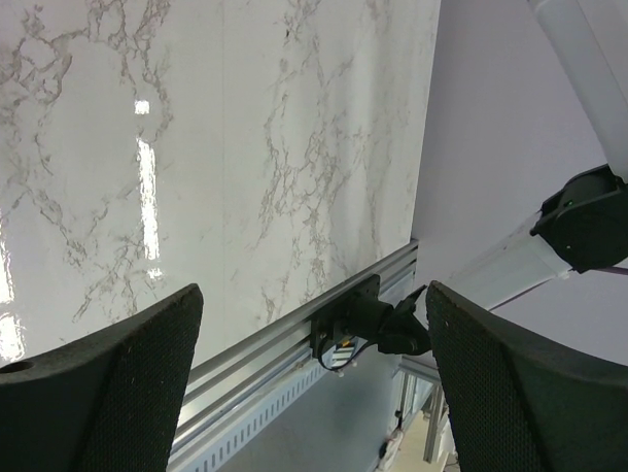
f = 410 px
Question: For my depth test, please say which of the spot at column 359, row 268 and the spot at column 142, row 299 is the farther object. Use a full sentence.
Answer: Between the spot at column 359, row 268 and the spot at column 142, row 299, the object deeper in the scene is the spot at column 359, row 268.

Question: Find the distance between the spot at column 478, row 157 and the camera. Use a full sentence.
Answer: The distance between the lens and the spot at column 478, row 157 is 76.1 centimeters.

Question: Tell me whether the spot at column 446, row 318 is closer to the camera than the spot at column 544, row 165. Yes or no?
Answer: yes

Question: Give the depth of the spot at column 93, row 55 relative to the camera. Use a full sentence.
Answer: The image puts the spot at column 93, row 55 at a depth of 24.9 centimeters.

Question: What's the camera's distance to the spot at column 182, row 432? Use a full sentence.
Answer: The distance from the camera to the spot at column 182, row 432 is 38.2 centimeters.

